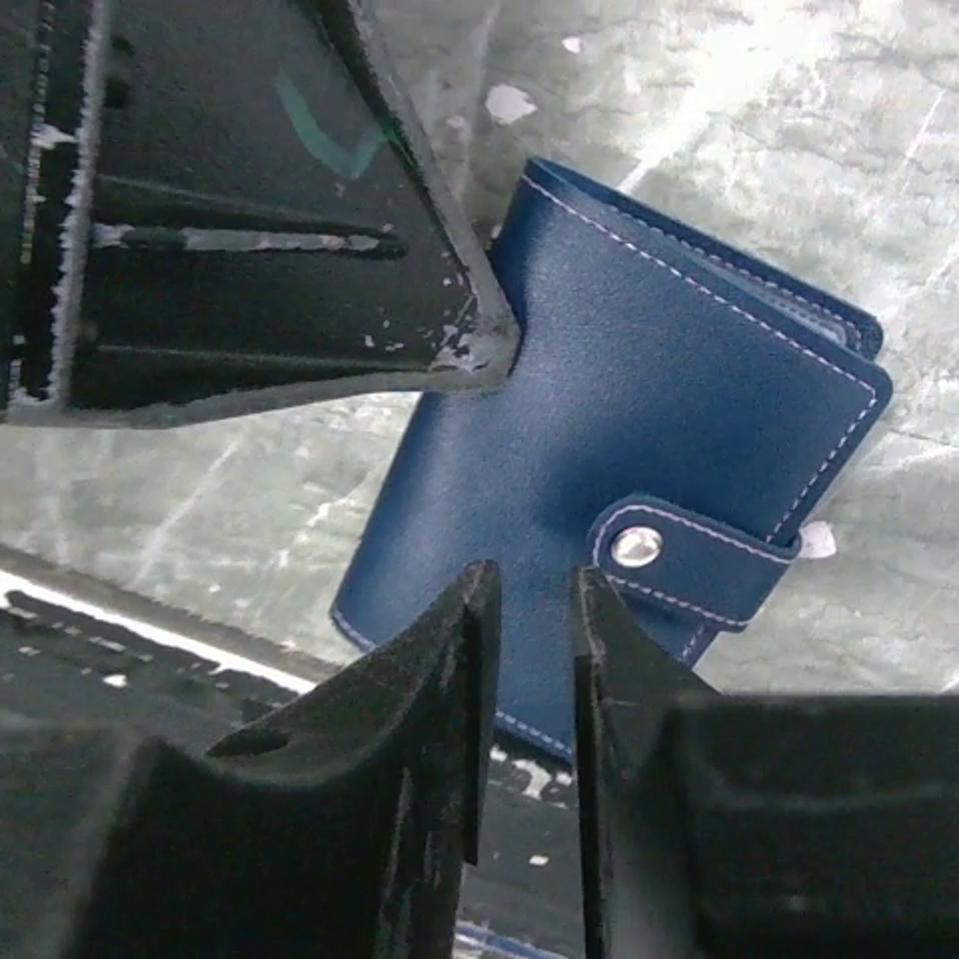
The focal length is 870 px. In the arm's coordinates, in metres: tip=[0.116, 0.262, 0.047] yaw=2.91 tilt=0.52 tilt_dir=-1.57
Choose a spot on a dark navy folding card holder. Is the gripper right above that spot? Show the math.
Dark navy folding card holder: at (660, 440)
Where the gripper would land: (554, 528)
Offset right in the picture ≈ 0.020 m
Offset up in the picture ≈ 0.019 m
Picture right, in the arm's axes = (cos(yaw), sin(yaw)) = (cos(2.91), sin(2.91)) = (-0.973, 0.230)
Picture up, in the arm's axes = (-sin(yaw), cos(yaw)) = (-0.230, -0.973)
Move = offset right × picture right + offset up × picture up = 0.020 × (-0.973, 0.230) + 0.019 × (-0.230, -0.973) = (-0.024, -0.014) m
Goal = tip + move = (0.116, 0.262) + (-0.024, -0.014) = (0.092, 0.248) m
Length of the move = √((-0.024)² + (-0.014)²) = 0.028 m
Lined up (within 0.02 m)? 0.028 ≥ 0.02, so no
